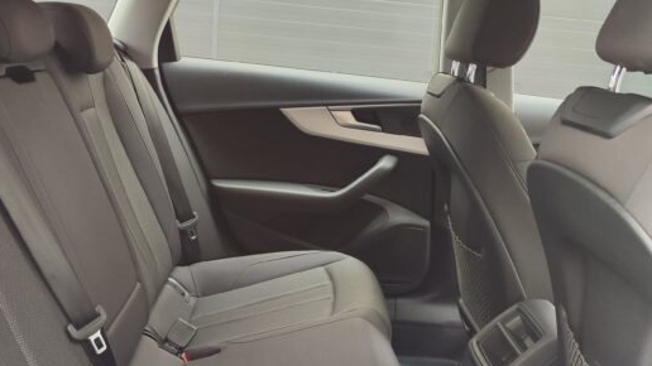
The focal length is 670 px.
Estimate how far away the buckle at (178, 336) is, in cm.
150.2
